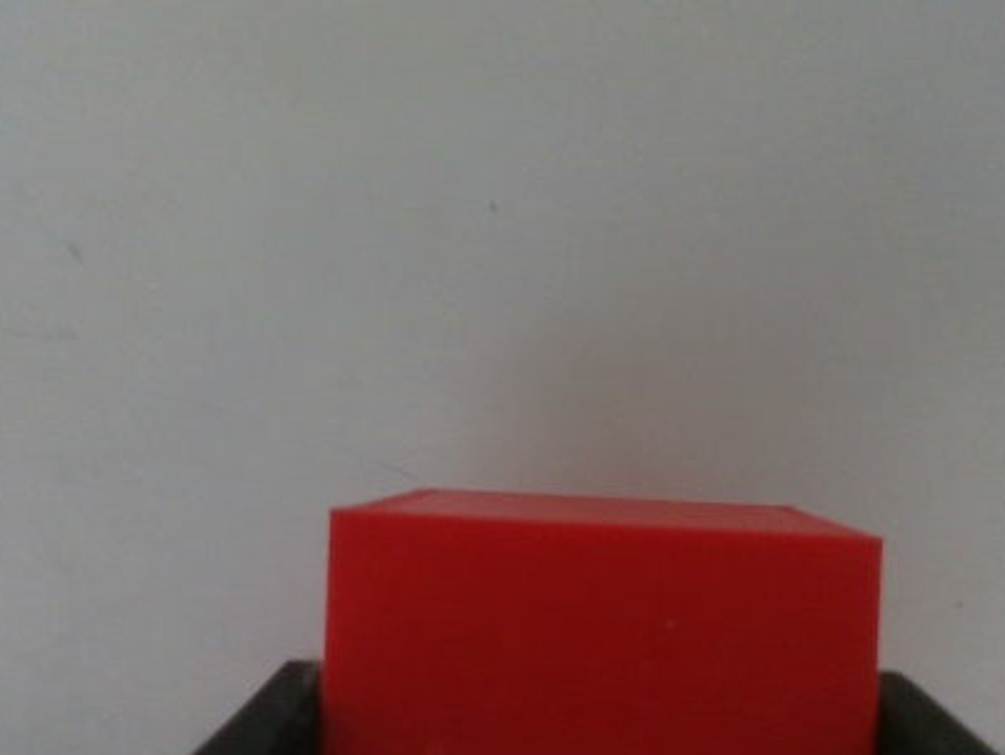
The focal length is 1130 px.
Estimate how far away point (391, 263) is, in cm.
17.4
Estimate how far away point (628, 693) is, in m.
0.105
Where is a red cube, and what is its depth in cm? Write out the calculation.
Position in the image: (603, 653)
Edge pixels: (324, 693), (876, 704)
Size in the image = √((876 − 324)² + (704 − 693)²) = 552 px
Real size ≈ 5.2 cm
Depth = focal length × real size ÷ size in the image = 1130 × 5.2 ÷ 552 = 10.6 cm
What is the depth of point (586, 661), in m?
0.105
